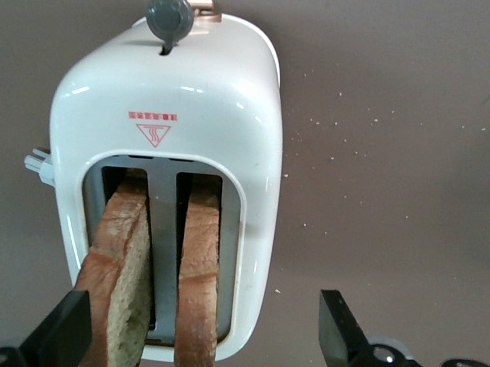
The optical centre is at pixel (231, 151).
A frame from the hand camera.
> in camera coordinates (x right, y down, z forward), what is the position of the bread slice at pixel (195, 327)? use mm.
-16, 77, 169
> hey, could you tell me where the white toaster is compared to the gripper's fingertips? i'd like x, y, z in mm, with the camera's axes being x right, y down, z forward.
-7, -82, 24
